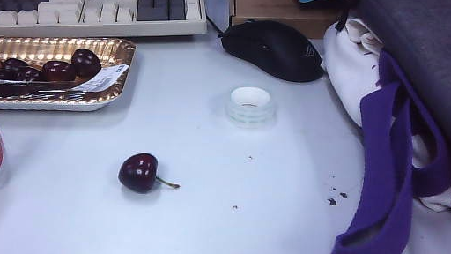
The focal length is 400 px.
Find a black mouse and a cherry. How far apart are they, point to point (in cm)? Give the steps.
Black mouse: at (276, 49), depth ≈ 42.3 cm
Cherry: at (139, 173), depth ≈ 28.1 cm
Difference in the image plane ≈ 17.1 cm
Depth difference = 42.3 − 28.1 = 14.2 cm
Distance = √(difference in the image plane² + depth difference²) = √(17.1² + 14.2²) = 22.2 cm
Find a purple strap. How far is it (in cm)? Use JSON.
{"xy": [386, 189], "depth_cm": 25.5}
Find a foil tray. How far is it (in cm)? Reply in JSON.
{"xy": [104, 86], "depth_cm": 37.0}
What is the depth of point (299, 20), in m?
0.494
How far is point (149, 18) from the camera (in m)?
0.475
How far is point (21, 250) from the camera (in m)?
0.251
